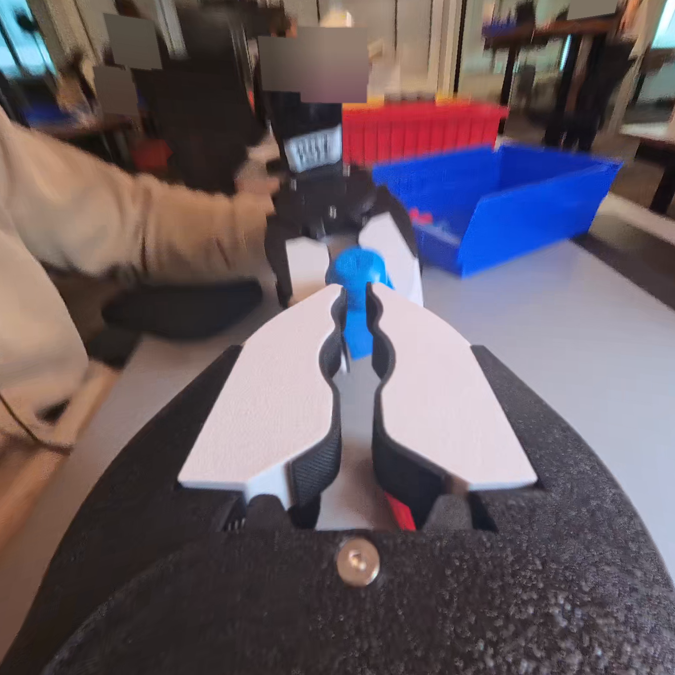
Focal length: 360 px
Need depth of pixel 238,249 from the camera. (in millimeters) Leave out the unit.
373
pixel 200,536 further from lens than pixel 532,303
No
When you look at this picture and think about how far things are from the camera, which would you say is nearer, pixel 232,163 or pixel 114,136?
pixel 232,163
Given 34 mm, is pixel 443,491 nearer the camera than that?
No
Tell me the distance from the viewpoint to pixel 555,130. (in millimeters) Leave out the unit.
2861
